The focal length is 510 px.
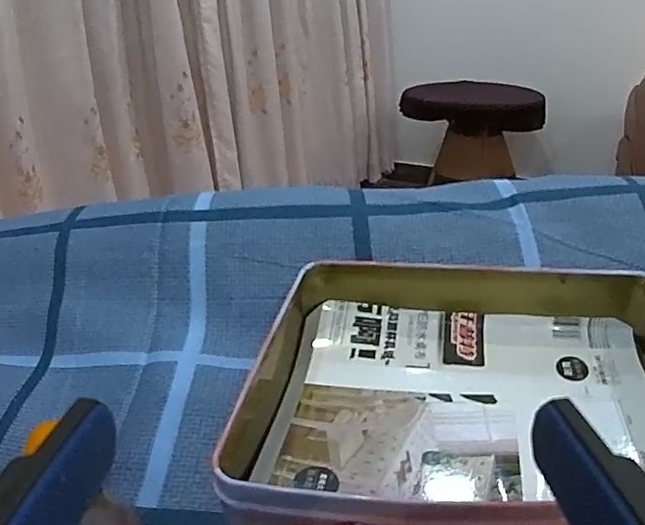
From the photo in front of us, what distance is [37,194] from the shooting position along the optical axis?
103.7 cm

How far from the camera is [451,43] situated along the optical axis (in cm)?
228.3

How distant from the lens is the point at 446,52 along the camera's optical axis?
2.318 meters

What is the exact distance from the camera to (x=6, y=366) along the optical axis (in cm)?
28.0

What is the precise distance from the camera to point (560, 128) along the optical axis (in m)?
2.235

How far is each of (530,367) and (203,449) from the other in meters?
0.172

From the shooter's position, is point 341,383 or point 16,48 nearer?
point 341,383

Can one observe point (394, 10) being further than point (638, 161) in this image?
Yes

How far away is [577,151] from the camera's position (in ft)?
7.372

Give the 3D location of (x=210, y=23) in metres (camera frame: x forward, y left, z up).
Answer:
(1.327, 0.326, 0.697)

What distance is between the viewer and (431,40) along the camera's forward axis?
231.8cm

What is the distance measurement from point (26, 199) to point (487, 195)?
41.47 inches

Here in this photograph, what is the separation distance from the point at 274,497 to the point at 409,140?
258.2cm

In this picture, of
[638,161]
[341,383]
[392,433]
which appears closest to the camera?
[392,433]

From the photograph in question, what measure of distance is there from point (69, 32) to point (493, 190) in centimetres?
109.0

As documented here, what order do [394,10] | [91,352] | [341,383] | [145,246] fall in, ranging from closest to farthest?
[341,383], [91,352], [145,246], [394,10]

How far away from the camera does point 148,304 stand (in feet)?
1.008

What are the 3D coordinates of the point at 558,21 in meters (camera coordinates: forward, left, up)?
(1.991, -1.115, 1.133)

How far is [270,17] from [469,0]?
1137 millimetres

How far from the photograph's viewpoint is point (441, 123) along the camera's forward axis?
2.440 meters

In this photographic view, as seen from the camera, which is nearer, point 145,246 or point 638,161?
point 145,246

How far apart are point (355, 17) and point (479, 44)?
649mm

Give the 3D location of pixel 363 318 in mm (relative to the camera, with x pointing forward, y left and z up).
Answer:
(284, -23, -32)
